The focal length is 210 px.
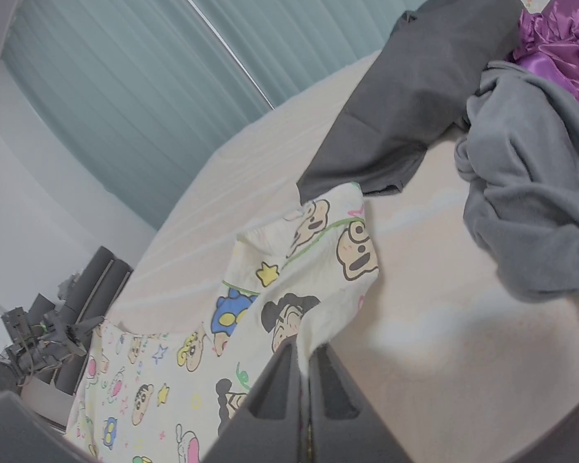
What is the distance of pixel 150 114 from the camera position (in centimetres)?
121.9

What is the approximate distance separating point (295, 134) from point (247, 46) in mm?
966

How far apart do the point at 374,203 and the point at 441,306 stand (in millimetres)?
97

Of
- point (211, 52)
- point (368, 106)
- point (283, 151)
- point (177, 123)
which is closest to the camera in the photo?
point (368, 106)

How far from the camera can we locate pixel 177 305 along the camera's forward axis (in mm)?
254

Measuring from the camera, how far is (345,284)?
10.9 centimetres

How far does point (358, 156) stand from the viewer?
0.561ft

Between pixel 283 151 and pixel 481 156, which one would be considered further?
pixel 283 151

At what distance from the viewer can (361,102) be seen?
160 mm

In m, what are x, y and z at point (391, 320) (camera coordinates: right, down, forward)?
(0.054, 0.048, 0.102)

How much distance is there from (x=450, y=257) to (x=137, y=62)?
1.737m

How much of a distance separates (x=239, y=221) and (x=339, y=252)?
0.208 m

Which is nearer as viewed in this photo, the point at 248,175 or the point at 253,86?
the point at 248,175

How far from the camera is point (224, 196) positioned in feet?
1.389

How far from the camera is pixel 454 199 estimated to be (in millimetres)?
120

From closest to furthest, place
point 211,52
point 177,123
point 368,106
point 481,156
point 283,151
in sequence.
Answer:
1. point 481,156
2. point 368,106
3. point 283,151
4. point 211,52
5. point 177,123

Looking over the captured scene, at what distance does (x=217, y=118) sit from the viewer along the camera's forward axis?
1.237 metres

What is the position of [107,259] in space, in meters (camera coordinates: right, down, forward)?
(-1.564, 0.250, 1.495)

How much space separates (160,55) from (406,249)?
1599mm

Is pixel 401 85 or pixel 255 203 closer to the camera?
pixel 401 85

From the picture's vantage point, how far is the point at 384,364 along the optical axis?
0.090 metres

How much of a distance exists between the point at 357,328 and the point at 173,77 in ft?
5.128

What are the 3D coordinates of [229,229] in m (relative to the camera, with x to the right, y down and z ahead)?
(-0.086, -0.002, 0.302)
